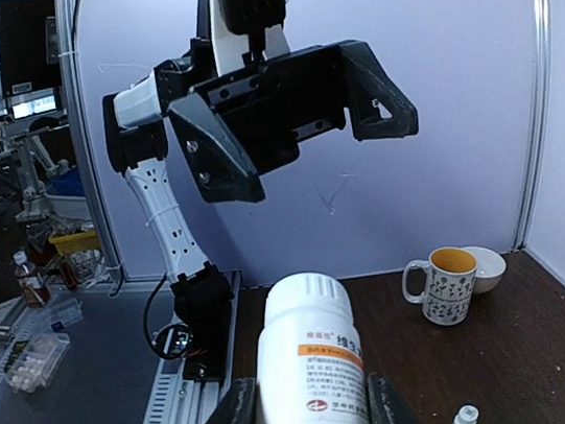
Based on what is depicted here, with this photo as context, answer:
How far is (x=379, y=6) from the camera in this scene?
1.903 ft

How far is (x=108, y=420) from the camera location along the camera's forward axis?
43.3 centimetres

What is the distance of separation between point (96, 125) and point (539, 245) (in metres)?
1.068

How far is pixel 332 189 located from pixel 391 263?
0.237 metres

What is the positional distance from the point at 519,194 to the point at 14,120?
4301mm

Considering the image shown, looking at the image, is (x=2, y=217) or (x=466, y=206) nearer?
(x=466, y=206)

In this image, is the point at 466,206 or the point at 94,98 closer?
the point at 94,98

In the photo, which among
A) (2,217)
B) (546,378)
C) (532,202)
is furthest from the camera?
(2,217)

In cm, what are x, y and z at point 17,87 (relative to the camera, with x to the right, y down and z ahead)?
(-59.5, -27.0, 60.3)

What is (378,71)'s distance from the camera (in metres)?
0.188

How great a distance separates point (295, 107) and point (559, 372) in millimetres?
577

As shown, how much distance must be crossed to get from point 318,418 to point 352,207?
69.0cm

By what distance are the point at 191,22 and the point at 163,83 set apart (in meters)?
0.324

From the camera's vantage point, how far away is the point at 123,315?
2.197 feet

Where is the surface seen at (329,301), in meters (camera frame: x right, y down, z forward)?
(0.014, 0.027, 0.106)

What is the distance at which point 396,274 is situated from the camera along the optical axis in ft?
2.413

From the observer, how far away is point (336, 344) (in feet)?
0.301

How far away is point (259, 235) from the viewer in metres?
0.765

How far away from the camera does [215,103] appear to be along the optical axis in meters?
0.210

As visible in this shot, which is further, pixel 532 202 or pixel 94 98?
pixel 532 202

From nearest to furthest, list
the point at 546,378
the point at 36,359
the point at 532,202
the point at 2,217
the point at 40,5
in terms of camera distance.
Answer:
the point at 546,378, the point at 36,359, the point at 40,5, the point at 532,202, the point at 2,217

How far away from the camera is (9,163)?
332.3cm

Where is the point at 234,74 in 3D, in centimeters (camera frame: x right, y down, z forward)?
(-3.1, -8.7, 21.2)
